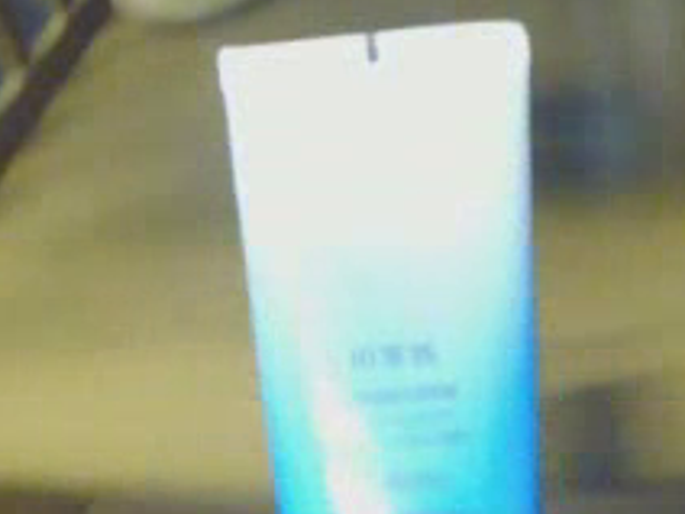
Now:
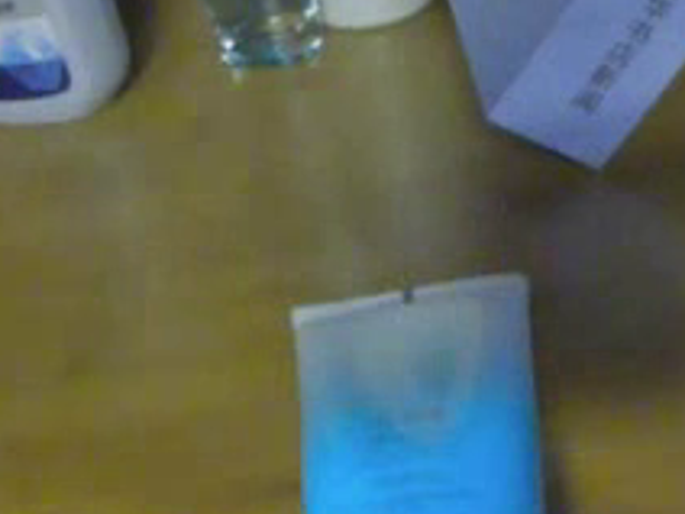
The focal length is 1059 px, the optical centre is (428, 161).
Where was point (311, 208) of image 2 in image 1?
[585, 50]
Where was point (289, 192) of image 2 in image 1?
[579, 35]
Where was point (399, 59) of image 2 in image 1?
out of view
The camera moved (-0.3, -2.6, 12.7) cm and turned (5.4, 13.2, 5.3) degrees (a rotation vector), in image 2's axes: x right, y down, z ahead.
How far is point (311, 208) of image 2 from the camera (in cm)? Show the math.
In image 1: (585, 50)
Lens distortion: too large to triangulate
Estimated depth: about 25.8 cm
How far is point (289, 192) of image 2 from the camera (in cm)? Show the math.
In image 1: (579, 35)
Lens distortion: too large to triangulate
Estimated depth: about 26.7 cm
